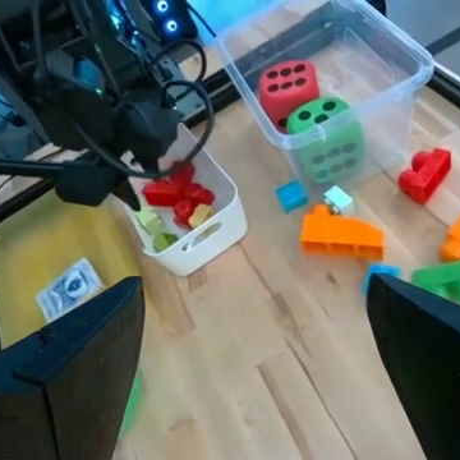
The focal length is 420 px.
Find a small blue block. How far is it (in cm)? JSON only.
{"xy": [291, 193], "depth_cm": 55.1}
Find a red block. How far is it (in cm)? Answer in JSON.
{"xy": [419, 179], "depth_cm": 48.7}
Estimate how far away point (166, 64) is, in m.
0.792
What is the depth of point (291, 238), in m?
0.539
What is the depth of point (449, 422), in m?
0.075
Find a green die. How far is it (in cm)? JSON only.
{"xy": [331, 157], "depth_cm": 47.2}
